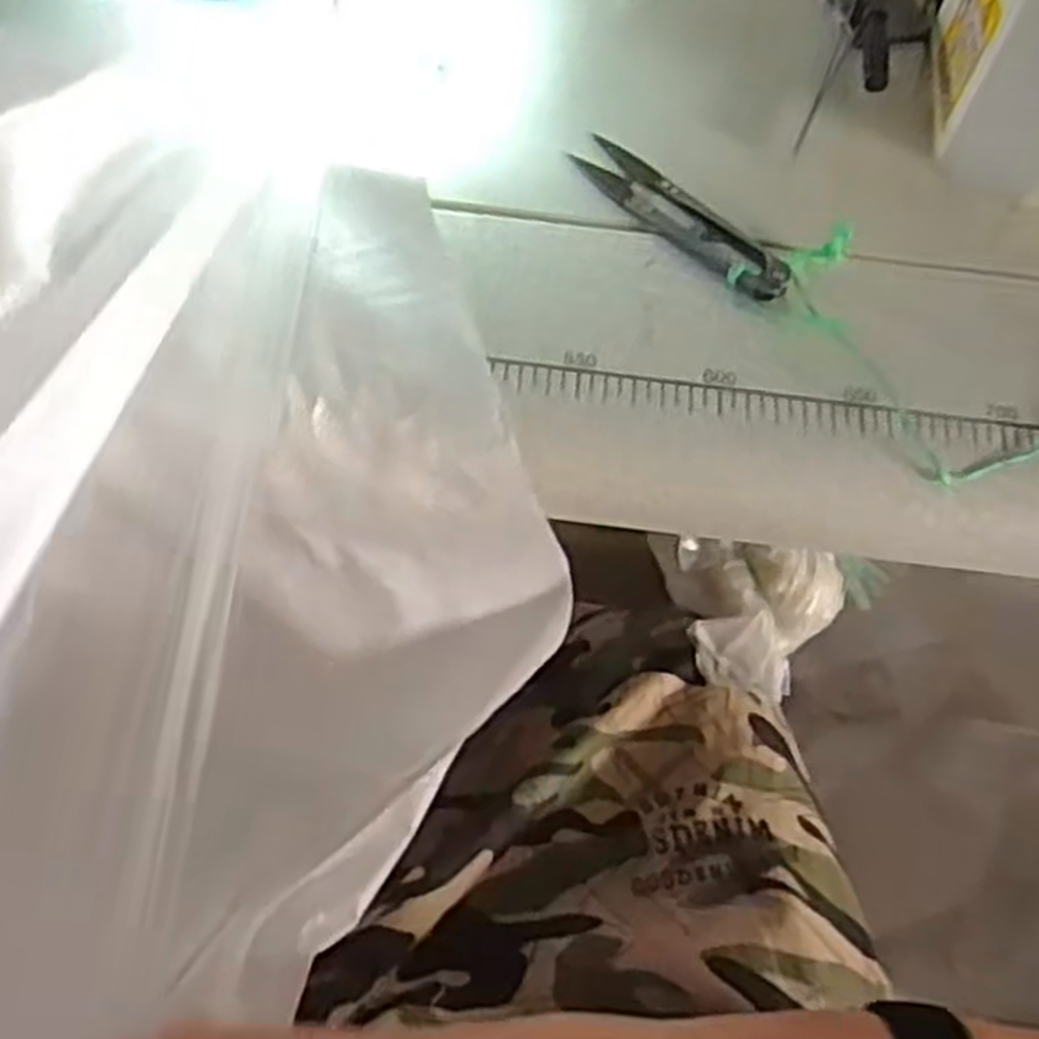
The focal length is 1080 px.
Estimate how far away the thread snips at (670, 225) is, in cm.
40.9
